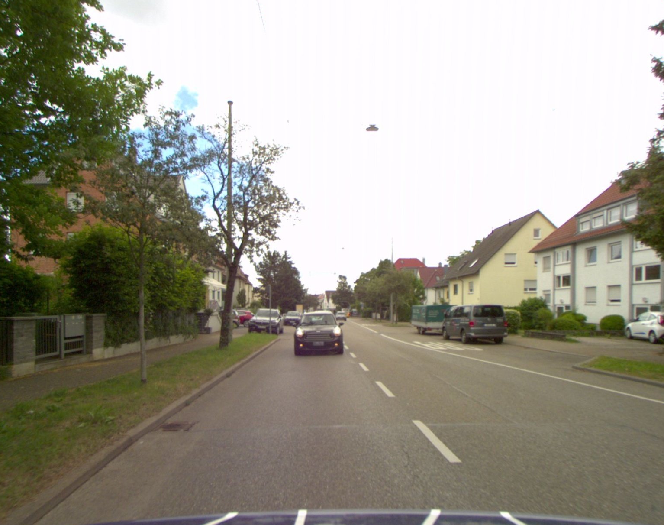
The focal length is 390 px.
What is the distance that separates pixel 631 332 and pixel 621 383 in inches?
570

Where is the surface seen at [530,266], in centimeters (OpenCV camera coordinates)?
(2001, 63, 4220)

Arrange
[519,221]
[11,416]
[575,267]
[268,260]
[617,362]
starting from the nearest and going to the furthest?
[11,416]
[617,362]
[575,267]
[519,221]
[268,260]

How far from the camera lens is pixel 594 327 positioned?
26.7 m

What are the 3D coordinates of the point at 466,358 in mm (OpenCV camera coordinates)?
(4560, 3351, 13633)

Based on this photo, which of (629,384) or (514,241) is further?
(514,241)

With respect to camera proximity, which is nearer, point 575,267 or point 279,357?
point 279,357

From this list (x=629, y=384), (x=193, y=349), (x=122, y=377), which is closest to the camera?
(x=122, y=377)

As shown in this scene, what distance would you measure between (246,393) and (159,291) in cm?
753

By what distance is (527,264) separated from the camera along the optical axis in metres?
42.2

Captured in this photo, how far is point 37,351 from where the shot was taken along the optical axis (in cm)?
828

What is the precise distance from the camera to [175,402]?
6588 mm

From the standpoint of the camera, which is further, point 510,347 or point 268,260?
point 268,260

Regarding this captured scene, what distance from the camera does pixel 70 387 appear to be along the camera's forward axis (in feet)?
23.8

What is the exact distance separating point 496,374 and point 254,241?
8.60 meters

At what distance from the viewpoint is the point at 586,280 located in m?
29.5

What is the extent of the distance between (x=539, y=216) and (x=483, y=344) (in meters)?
27.5

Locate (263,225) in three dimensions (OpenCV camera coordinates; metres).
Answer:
(-2.35, -1.19, 13.20)

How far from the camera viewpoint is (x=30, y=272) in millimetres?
10151

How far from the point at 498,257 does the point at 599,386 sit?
35131 millimetres

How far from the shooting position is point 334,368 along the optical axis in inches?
438

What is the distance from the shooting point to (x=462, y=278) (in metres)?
47.5

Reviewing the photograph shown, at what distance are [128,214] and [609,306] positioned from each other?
30.0 metres
